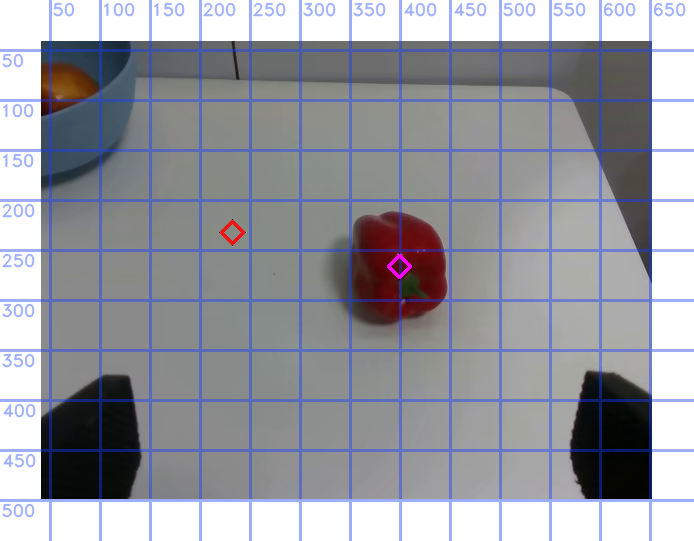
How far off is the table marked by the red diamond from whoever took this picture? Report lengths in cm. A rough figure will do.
Approximately 51 centimetres.
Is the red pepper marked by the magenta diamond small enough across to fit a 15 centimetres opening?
Yes.
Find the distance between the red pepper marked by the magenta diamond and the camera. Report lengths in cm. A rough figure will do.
Approximately 42 centimetres.
